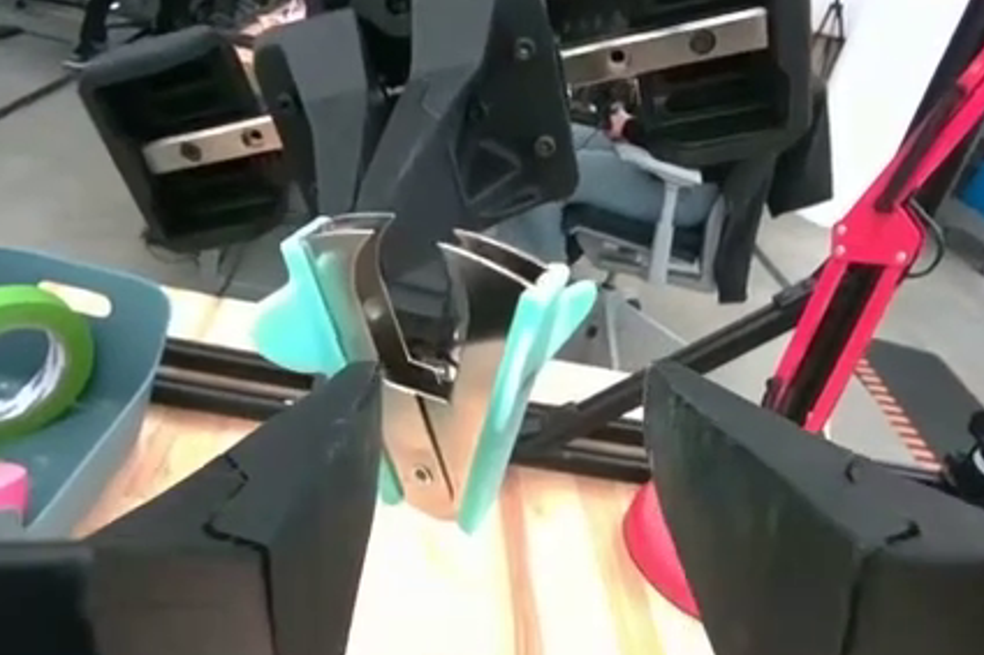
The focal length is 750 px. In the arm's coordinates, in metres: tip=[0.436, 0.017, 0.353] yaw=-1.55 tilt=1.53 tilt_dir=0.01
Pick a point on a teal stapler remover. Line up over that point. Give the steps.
Teal stapler remover: at (424, 371)
Where the gripper would land: (518, 392)
Gap right in the image: about -0.013 m
Gap up in the image: about 0.017 m
Image right, in the arm's axes = (cos(yaw), sin(yaw)) = (cos(-1.55), sin(-1.55)) = (0.021, -1.000)
Image up, in the arm's axes = (-sin(yaw), cos(yaw)) = (1.000, 0.021)
Move = gap right * image right + gap up * image up = -0.013 * (0.021, -1.000) + 0.017 * (1.000, 0.021) = (0.017, 0.013) m
New position = tip + move = (0.436, 0.017) + (0.017, 0.013) = (0.453, 0.030) m
Distance to move = sqrt(0.017^2 + 0.013^2) = 0.021 m
Lined up to begin with (within 0.02 m)? 0.021 >= 0.02, so no
